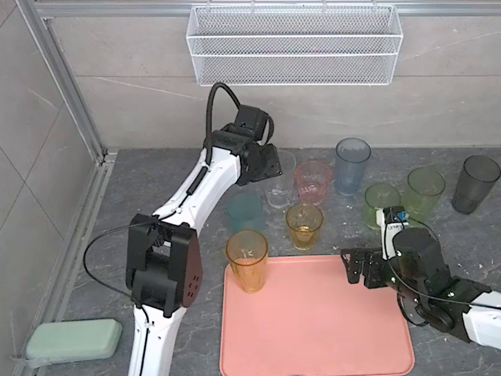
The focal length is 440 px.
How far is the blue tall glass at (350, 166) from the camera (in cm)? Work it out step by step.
Physical span ≈ 15.3 cm
Edge pixels: (344, 195), (356, 137)
Span in pixels = sqrt((356 - 344)^2 + (195 - 137)^2) = 59 px
Distance from the camera = focal length * physical span / span in pixels = 440 * 15.3 / 59 = 114.1 cm
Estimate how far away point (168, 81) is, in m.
1.10
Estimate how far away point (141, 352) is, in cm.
63.0
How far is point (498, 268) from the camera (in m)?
1.00
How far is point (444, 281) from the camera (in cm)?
67.4
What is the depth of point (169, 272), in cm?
59.9
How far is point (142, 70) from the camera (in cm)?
107.4
